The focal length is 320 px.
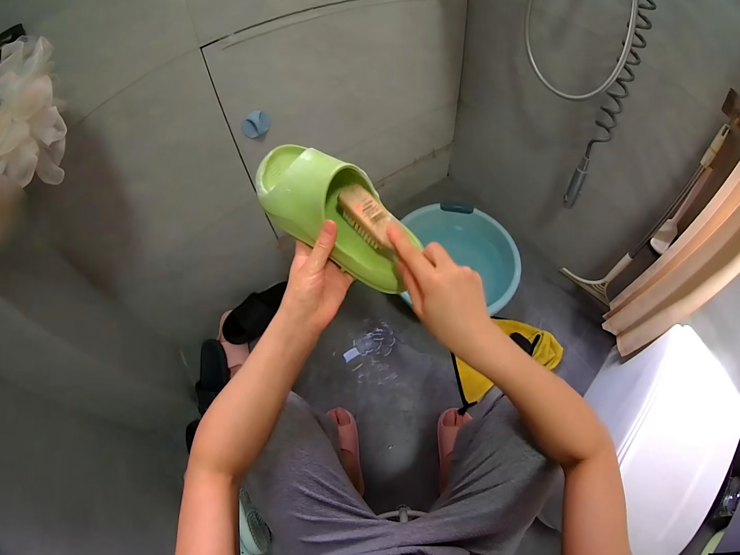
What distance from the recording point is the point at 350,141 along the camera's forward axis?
811 mm

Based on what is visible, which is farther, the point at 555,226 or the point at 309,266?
the point at 555,226

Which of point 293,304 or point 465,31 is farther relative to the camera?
point 465,31

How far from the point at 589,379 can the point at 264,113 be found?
1088 millimetres

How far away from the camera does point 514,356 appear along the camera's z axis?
29.2 centimetres

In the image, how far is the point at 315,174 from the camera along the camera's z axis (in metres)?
0.335

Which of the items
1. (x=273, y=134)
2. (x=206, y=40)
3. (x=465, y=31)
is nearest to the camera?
(x=206, y=40)

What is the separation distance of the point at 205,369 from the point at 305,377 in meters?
0.287

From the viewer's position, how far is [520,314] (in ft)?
2.910

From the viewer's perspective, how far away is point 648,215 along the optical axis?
0.551m

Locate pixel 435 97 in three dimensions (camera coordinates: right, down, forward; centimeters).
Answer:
(20.2, -55.1, 84.1)

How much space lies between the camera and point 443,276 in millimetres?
306

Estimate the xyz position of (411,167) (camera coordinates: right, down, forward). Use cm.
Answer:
(14.1, -37.7, 103.1)

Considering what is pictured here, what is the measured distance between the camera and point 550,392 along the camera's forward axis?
0.887 ft

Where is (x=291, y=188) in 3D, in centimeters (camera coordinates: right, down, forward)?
(-9.1, -10.3, 34.9)

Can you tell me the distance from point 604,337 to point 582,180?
19.68 inches

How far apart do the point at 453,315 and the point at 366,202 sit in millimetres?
167

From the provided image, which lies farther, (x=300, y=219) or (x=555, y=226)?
(x=555, y=226)

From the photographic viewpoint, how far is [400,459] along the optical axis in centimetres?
68.7

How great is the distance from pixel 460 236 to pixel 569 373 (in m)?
0.533

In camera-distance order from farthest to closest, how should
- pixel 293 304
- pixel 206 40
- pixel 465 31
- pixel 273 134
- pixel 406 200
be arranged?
pixel 406 200
pixel 465 31
pixel 273 134
pixel 206 40
pixel 293 304

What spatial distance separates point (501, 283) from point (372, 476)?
2.110 feet

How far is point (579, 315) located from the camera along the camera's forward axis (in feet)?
2.761
